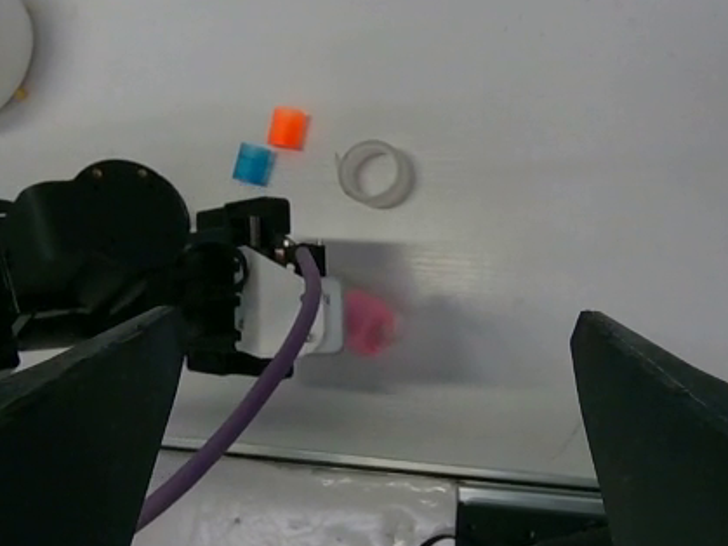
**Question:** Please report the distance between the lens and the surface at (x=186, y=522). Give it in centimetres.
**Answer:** 55 cm

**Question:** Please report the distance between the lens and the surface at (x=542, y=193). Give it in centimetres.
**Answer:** 49 cm

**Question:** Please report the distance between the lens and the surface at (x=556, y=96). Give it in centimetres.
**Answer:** 49 cm

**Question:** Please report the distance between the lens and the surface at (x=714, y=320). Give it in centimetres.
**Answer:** 44 cm

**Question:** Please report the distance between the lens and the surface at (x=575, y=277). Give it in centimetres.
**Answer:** 47 cm

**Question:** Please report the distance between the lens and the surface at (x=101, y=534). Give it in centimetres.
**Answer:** 12 cm

